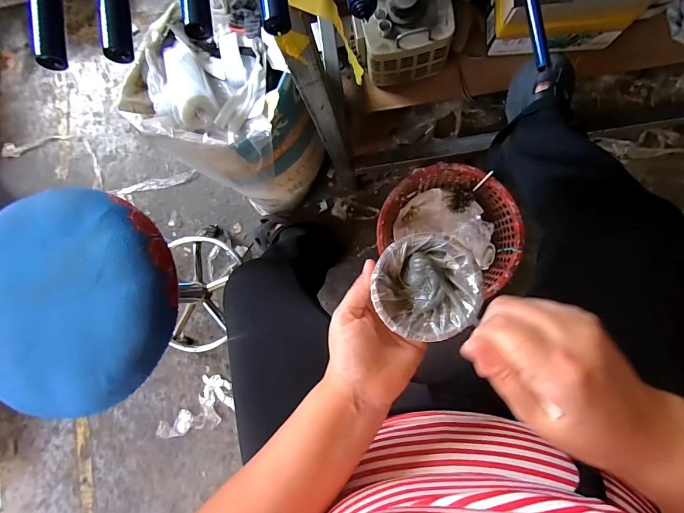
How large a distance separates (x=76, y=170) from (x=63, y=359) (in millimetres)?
856

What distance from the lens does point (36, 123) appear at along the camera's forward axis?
1.137 meters

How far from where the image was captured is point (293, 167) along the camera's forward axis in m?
0.833

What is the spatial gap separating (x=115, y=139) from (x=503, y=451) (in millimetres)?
1264

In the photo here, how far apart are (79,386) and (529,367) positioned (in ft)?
1.813

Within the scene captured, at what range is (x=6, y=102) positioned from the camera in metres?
1.158

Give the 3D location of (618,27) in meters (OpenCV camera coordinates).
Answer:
(0.583, -0.483, 0.764)

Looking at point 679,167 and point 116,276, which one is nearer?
point 116,276

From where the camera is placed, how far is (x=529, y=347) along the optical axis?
18.2 centimetres

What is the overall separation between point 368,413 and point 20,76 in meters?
1.506

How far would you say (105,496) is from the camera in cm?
103.4

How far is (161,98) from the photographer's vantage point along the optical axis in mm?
646

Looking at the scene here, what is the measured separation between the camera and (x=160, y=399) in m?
1.038

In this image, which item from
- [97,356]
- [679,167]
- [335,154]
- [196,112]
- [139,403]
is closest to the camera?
[97,356]

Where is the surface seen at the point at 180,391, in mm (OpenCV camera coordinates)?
(-454, 379, 1026)

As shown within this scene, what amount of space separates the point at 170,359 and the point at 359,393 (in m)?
0.936

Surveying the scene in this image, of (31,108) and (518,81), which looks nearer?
(518,81)

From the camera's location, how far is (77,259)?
494 mm

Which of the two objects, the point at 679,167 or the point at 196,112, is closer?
the point at 196,112

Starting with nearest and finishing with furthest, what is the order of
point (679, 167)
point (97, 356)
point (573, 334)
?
1. point (573, 334)
2. point (97, 356)
3. point (679, 167)

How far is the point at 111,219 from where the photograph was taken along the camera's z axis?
517 millimetres

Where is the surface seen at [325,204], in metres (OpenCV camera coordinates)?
(-0.045, -0.148, 1.024)

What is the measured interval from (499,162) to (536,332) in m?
0.655
